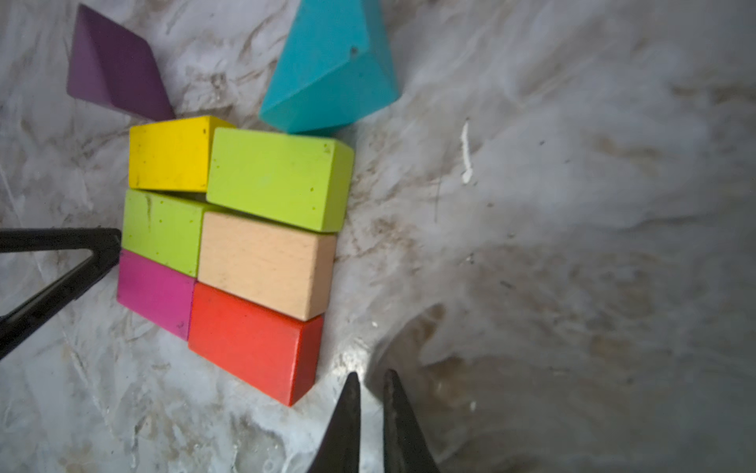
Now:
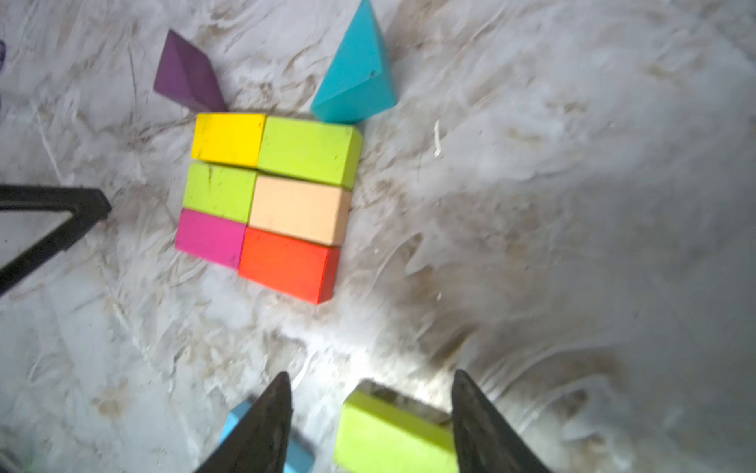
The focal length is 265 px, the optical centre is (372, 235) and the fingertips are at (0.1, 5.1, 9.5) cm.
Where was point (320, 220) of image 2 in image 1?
[289, 284]
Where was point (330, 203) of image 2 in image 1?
[303, 259]
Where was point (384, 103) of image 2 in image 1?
[379, 97]
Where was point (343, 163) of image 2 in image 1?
[323, 198]
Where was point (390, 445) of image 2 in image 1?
out of view
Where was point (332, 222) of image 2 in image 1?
[305, 287]
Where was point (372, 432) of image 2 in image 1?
out of view
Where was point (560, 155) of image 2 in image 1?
[700, 184]
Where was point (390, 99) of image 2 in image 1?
[388, 91]
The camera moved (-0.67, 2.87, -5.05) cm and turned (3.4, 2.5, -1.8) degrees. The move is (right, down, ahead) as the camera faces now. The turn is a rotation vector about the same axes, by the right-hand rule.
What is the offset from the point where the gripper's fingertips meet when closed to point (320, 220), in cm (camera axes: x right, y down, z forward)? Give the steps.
In image 1: (289, 284)
Lens distortion: small
With the camera's turn undone = (289, 284) rotated by (-3.4, -2.5, 1.8) degrees = (273, 298)
Parallax in y = 298 - 220 = 78 px
Pixels from centre = 298 - 235 = 63 px
Depth = (focal length * move down - pixels from centre * move ahead) / parallax = (265 * 2.87 - 63 * (-5.05)) / 78 = (760.55 - (-318.15)) / 78 = 1078.7 / 78 = 13.8 cm
Right of the camera = (x - centre x) * depth / focal length = (320 - 372) * 13.8 / 265 = -2.7 cm
Down from the camera = (y - centre y) * depth / focal length = (220 - 235) * 13.8 / 265 = -0.8 cm
Offset = (right, down, depth) - fingertips = (-2.7, -0.8, 13.8) - (0.1, 5.1, 9.5) = (-2.8, -5.9, 4.3) cm
Between the fingers? no
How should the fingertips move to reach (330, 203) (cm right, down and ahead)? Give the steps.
In image 1: (303, 259)
Lens distortion: small
With the camera's turn undone = (303, 259) rotated by (-3.4, -2.5, 1.8) degrees = (289, 273)
Parallax in y = 273 - 203 = 70 px
Pixels from centre = 273 - 235 = 38 px
Depth = (focal length * move down - pixels from centre * move ahead) / parallax = (265 * 2.87 - 38 * (-5.05)) / 70 = (760.55 - (-191.9)) / 70 = 952.45 / 70 = 13.6 cm
Right of the camera ~ -2.1 cm
Down from the camera ~ -1.5 cm
Offset = (right, down, depth) - fingertips = (-2.1, -1.5, 13.6) - (0.1, 5.1, 9.5) = (-2.2, -6.6, 4.1) cm
Between the fingers? no
